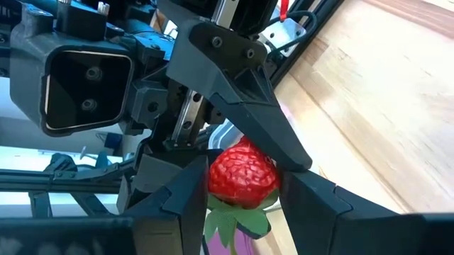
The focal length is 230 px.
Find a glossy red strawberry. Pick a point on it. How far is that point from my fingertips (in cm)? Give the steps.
Where the fingertips would meet: at (248, 165), depth ≈ 10.9 cm
Glossy red strawberry: at (243, 183), depth ≈ 8.6 cm
Ahead = object depth - fingertip depth = 8.6 - 10.9 = -2.3 cm
Right of the fingertips ≈ -0.4 cm
Down from the fingertips ≈ 0.3 cm
Distance = sqrt(ahead^2 + right^2 + down^2) = sqrt((-2.3)^2 + (-0.4)^2 + 0.3^2) = 2.4 cm
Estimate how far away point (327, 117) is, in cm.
32.5
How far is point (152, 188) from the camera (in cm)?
13.7
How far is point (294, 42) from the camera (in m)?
0.358
